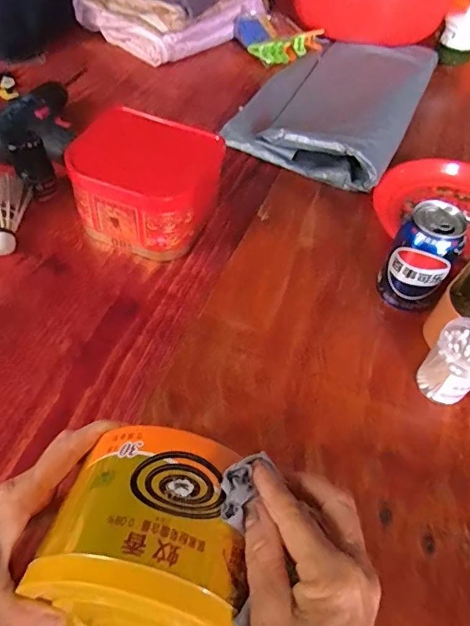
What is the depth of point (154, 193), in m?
0.508
